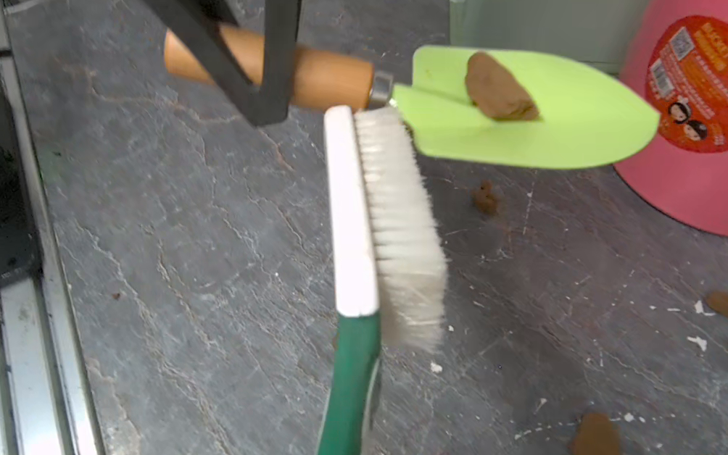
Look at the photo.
the tabletop seen at [195, 261] camera distance = 13.5 in.
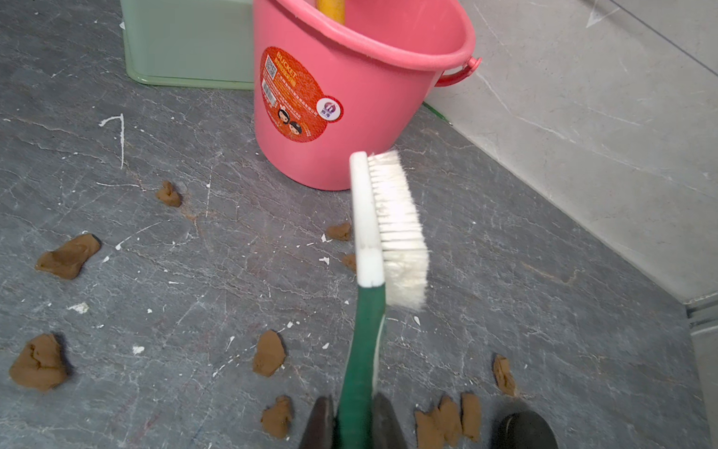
the white-bristled brush seen at [395, 223] camera distance = 5.2 in.
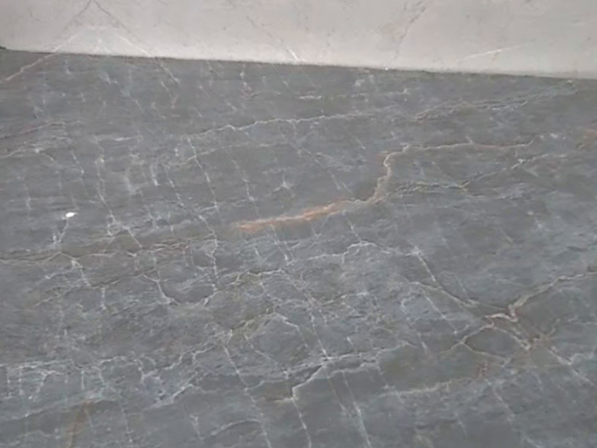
the surface at [216, 283] camera distance = 10.5 in.
